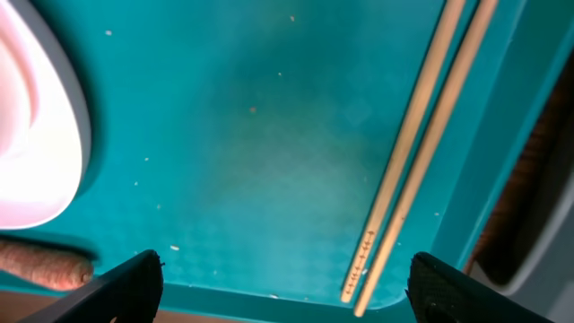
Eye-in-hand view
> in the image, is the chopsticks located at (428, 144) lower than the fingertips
No.
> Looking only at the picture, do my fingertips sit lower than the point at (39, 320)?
No.
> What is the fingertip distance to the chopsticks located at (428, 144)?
99 millimetres, roughly.
